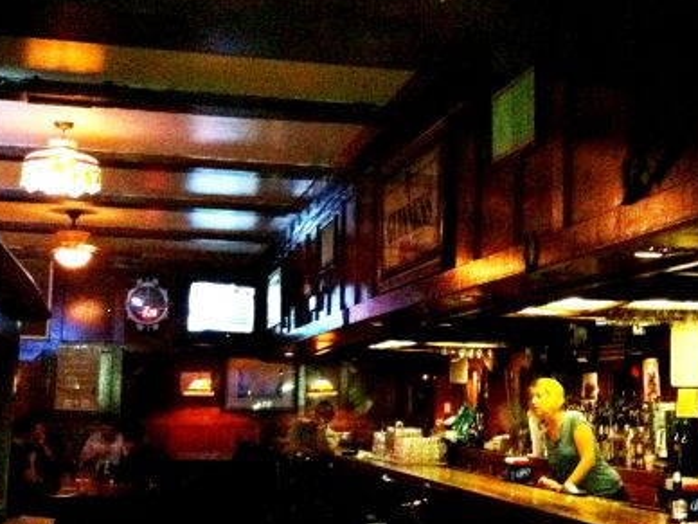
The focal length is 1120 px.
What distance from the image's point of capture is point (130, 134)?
8427mm

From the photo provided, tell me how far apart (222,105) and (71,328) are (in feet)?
30.3

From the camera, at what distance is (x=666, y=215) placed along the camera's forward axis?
12.8 feet

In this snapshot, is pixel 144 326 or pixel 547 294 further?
pixel 144 326

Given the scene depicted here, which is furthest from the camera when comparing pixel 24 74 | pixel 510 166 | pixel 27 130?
pixel 27 130

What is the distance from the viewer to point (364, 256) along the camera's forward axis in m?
8.60

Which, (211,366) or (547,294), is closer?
(547,294)

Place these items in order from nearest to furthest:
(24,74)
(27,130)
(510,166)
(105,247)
(510,166) < (24,74) < (27,130) < (105,247)

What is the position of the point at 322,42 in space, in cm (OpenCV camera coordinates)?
(-12, -105, 537)

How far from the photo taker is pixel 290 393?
16688 mm

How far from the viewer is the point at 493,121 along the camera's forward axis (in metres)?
5.80

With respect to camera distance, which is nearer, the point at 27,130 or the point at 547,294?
the point at 547,294

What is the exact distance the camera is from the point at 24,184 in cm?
767

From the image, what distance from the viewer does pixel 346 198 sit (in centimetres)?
917

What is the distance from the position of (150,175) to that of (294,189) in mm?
1365

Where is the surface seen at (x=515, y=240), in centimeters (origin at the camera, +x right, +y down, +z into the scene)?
(81, -10, 543)

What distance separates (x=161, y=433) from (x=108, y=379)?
112 cm

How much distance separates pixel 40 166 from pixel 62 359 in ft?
27.9

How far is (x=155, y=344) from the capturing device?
52.1 ft

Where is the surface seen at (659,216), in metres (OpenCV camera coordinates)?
(1.11, -0.16, 3.95)

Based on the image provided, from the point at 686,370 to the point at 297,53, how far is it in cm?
385

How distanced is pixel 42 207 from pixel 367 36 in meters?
6.88

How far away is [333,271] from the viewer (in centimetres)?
967
